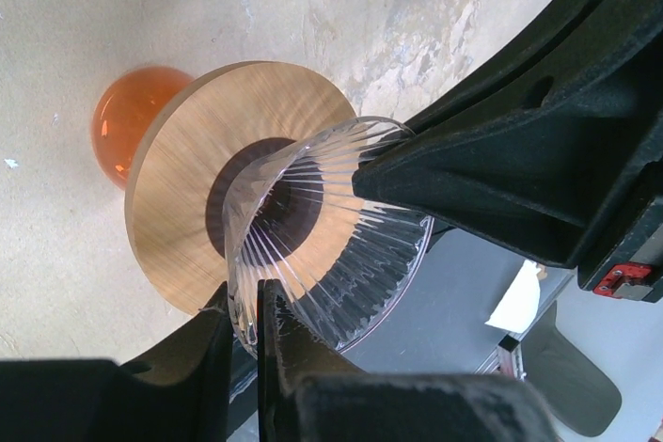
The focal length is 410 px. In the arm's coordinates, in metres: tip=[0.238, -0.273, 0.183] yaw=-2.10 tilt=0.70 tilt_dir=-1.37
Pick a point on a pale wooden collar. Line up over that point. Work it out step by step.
Pale wooden collar: at (181, 179)
Spot straight below the gripper: (214, 252)
Gap right in the image ≈ -0.014 m
Gap up in the image ≈ 0.035 m
Image right, in the arm's axes = (cos(yaw), sin(yaw)) = (cos(-2.10), sin(-2.10)) = (-0.505, -0.863)
Image up, in the arm's axes = (-sin(yaw), cos(yaw)) = (0.863, -0.505)
Move = gap right × image right + gap up × image up = -0.014 × (-0.505, -0.863) + 0.035 × (0.863, -0.505) = (0.037, -0.006) m
Goal = tip + move = (0.238, -0.273) + (0.037, -0.006) = (0.275, -0.279) m
Distance to move = √(0.037² + (-0.006)²) = 0.037 m
Already lined up (within 0.02 m)? 0.037 ≥ 0.02, so no
